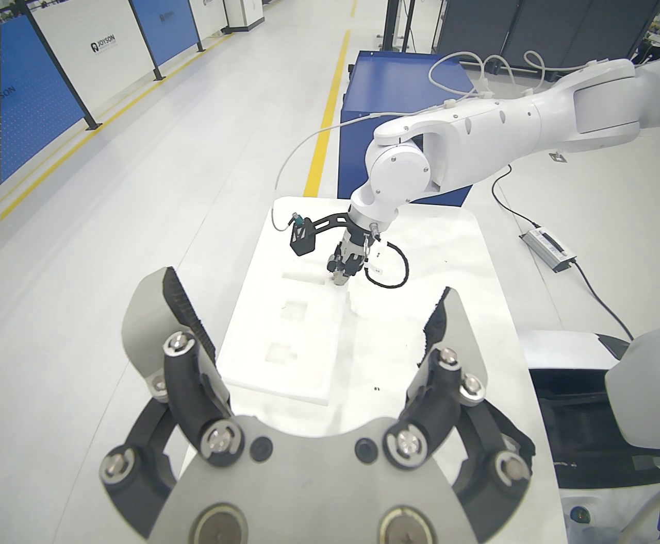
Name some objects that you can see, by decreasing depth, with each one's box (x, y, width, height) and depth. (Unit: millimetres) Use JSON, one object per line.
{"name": "white partition panel", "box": [190, 0, 37, 39], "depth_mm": 4143}
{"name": "blue partition panel", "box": [133, 0, 64, 65], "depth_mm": 3293}
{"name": "silver power adapter", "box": [520, 227, 56, 46], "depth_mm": 1295}
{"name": "blue partition panel", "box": [337, 51, 135, 155], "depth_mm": 774}
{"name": "white foam tray", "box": [217, 218, 131, 187], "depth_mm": 472}

